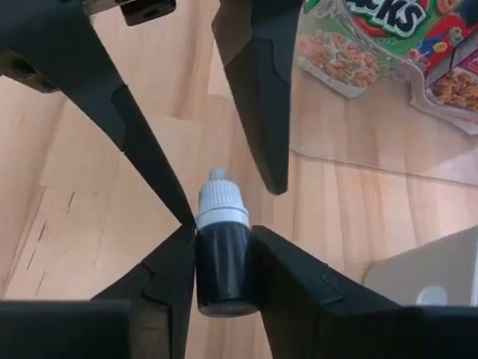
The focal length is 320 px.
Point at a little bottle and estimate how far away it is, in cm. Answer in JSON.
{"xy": [222, 251], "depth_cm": 9.1}
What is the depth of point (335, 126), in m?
0.245
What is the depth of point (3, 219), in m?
0.180
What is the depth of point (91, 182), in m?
0.197
